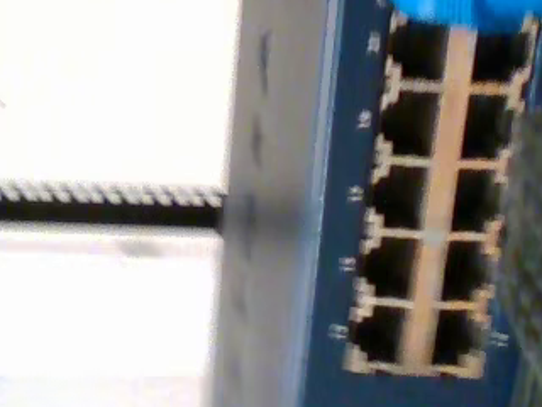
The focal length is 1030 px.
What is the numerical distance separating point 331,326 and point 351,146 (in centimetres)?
3.8

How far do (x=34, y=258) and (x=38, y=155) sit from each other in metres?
0.38

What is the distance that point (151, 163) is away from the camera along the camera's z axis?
113.65 inches

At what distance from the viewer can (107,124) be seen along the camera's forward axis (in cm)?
284.8

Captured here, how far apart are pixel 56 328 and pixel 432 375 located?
3.00 meters

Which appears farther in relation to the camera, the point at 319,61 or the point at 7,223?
the point at 7,223

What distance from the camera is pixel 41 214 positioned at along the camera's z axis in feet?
1.96

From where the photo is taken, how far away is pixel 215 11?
282.9 cm

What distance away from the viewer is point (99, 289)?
10.218 feet

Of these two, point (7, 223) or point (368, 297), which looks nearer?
point (368, 297)

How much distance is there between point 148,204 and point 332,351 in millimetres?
412

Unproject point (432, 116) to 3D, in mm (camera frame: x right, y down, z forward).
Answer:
(28, -15, 181)

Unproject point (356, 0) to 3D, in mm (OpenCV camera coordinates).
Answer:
(14, -34, 172)

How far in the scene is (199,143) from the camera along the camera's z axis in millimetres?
2891

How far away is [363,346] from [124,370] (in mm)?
3039

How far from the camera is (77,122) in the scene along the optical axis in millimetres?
2838

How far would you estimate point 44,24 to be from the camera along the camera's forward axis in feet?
9.11

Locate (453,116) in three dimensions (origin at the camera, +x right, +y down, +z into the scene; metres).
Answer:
(0.032, -0.015, 0.180)

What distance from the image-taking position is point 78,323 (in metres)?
3.12

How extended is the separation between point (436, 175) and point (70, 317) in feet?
9.90
